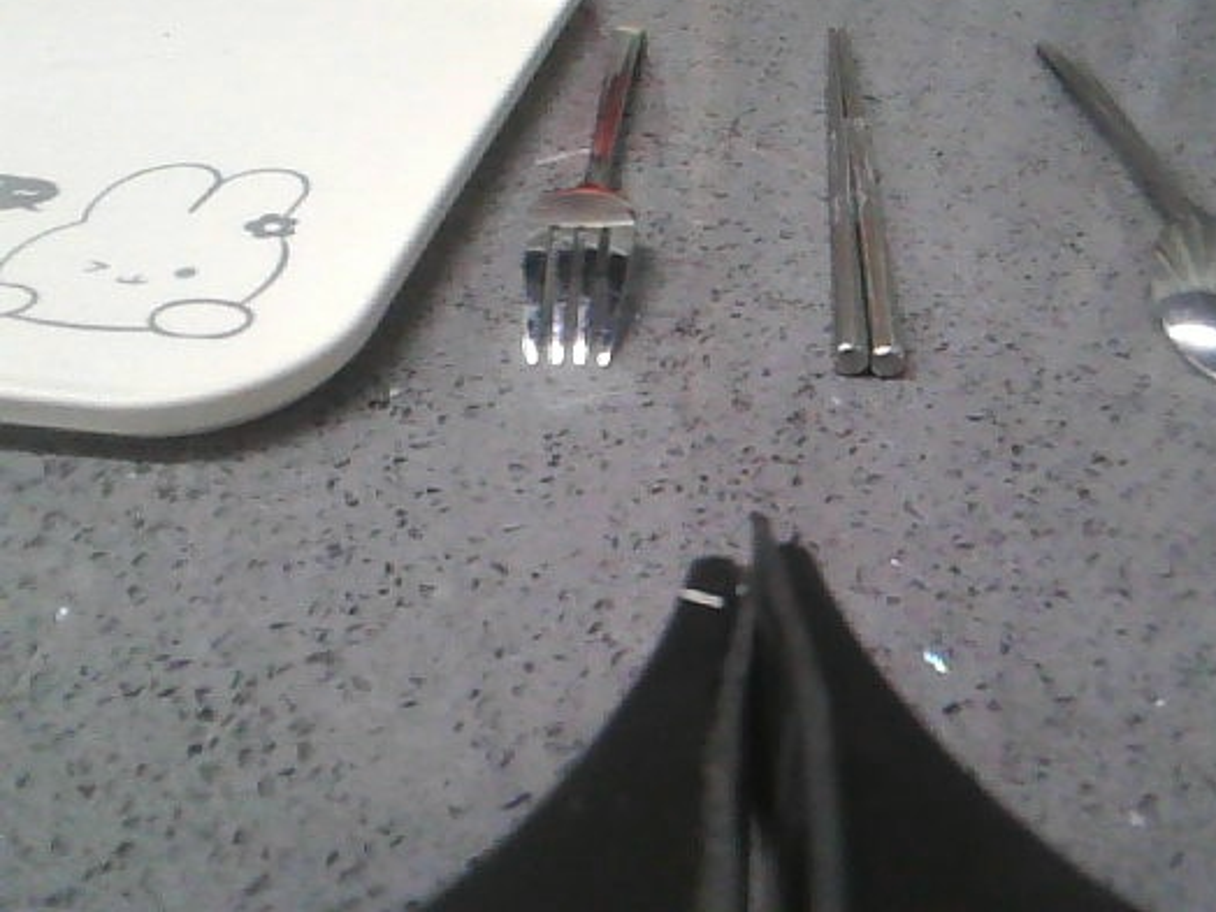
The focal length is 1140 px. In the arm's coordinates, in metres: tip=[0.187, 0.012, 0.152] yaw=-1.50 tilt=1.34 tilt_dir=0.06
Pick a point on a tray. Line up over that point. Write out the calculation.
Tray: pixel (249, 105)
Going straight down, the gripper lands at: (767, 901)
Gap right in the picture ≈ -0.138 m
Gap up in the picture ≈ 0.219 m
Picture right, in the arm's axes = (cos(yaw), sin(yaw)) = (cos(-1.50), sin(-1.50)) = (0.071, -0.997)
Picture up, in the arm's axes = (-sin(yaw), cos(yaw)) = (0.997, 0.071)
Move = gap right × picture right + gap up × picture up = -0.138 × (0.071, -0.997) + 0.219 × (0.997, 0.071) = (0.209, 0.153) m
Goal = tip + move = (0.187, 0.012) + (0.209, 0.153) = (0.396, 0.165) m
Length of the move = √(0.209² + 0.153²) = 0.259 m
Lined up to begin with (within 0.02 m)? 0.259 ≥ 0.02, so no
